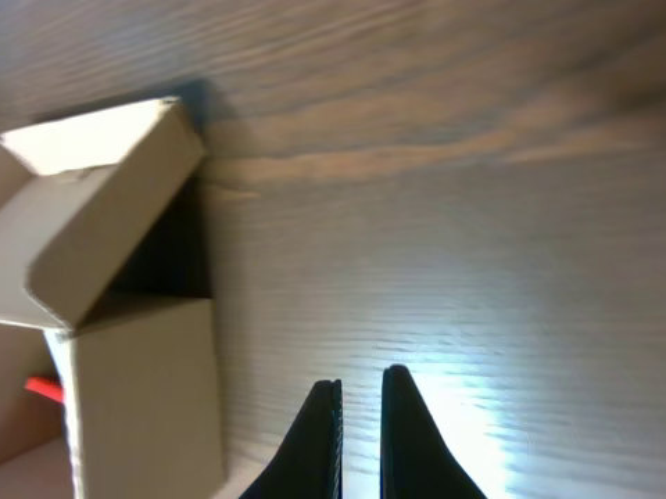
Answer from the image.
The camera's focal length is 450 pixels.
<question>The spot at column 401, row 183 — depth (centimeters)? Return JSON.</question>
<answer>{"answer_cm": 23.1}</answer>
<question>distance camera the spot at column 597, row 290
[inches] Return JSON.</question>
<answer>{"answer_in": 7.6}</answer>
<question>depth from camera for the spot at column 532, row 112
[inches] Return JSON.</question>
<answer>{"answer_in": 7.8}</answer>
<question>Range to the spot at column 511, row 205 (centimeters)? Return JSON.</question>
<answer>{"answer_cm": 20.6}</answer>
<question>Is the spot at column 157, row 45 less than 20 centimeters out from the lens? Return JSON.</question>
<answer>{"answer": false}</answer>
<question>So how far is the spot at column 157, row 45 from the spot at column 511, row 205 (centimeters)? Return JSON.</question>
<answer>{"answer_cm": 25.0}</answer>
